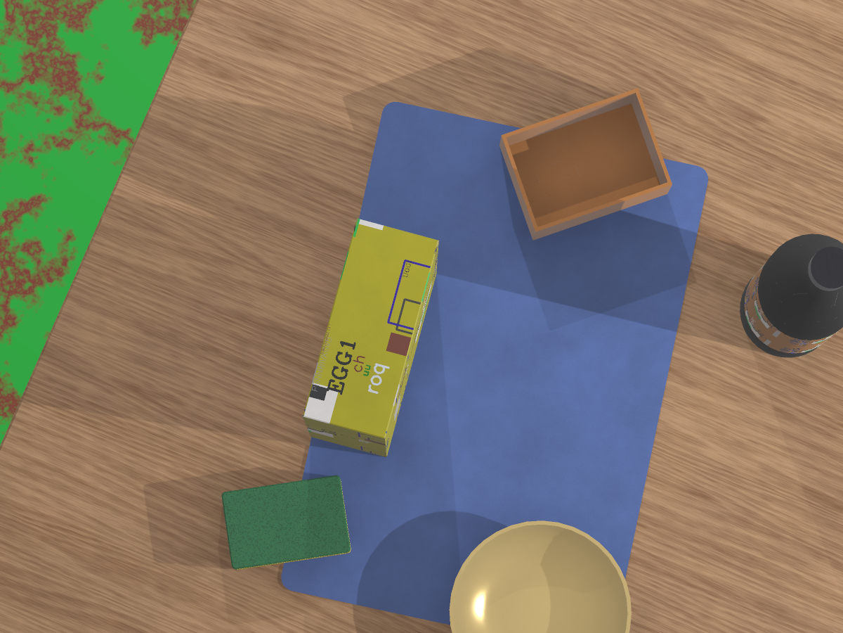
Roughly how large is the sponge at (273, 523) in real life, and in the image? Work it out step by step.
Actual size ≈ 9.3 cm
Opposite edges: (227, 531), (345, 513)
Apparent size = sqrt((345 - 227)^2 + (531 - 513)^2) = 119 px
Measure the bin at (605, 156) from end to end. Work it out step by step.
Actual size ≈ 11.9 cm
Opposite edges: (515, 188), (655, 139)
Apparent size = sqrt((655 - 515)^2 + (188 - 139)^2) = 148 px
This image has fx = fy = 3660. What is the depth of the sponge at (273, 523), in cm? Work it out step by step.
Distance = focal length * actual size / apparent size = 3660 * 9.3 / 119 = 286.0 cm
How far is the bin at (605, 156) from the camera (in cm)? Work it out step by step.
Distance = focal length * actual size / apparent size = 3660 * 11.9 / 148 = 294.3 cm
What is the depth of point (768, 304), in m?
2.707
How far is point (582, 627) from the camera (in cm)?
286.5
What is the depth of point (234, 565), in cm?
284.7
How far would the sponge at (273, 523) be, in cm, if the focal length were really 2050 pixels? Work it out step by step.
Distance = focal length * actual size / apparent size = 2050 * 9.3 / 119 = 160.2 cm
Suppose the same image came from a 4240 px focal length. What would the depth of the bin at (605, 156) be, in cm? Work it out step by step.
Distance = focal length * actual size / apparent size = 4240 * 11.9 / 148 = 340.9 cm
